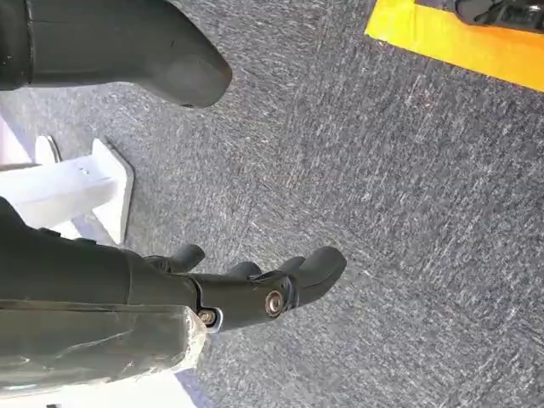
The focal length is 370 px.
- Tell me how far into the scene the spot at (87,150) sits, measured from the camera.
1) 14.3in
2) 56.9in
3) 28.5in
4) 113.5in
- 2
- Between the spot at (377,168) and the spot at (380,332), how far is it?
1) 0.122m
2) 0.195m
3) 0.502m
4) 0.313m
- 4
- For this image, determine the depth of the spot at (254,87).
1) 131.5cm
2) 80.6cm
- 2
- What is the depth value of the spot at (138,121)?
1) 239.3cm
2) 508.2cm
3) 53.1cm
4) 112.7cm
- 4
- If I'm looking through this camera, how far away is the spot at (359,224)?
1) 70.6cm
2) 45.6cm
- 1
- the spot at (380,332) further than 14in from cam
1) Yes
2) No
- 1
